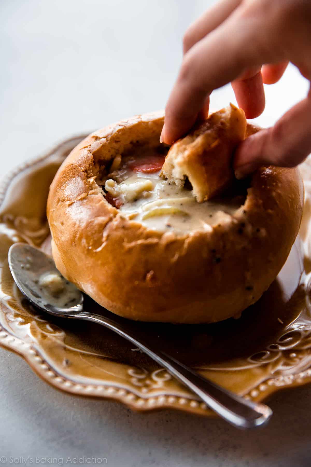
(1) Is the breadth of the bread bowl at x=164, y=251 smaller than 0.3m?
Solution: Yes
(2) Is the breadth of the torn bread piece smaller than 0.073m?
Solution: Yes
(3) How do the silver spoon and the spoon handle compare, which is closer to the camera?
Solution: Of the silver spoon and the spoon handle, the camera is closer to the spoon handle.
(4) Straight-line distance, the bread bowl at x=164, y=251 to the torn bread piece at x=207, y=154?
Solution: The Euclidean distance from the bread bowl at x=164, y=251 to the torn bread piece at x=207, y=154 measures 0.055m.
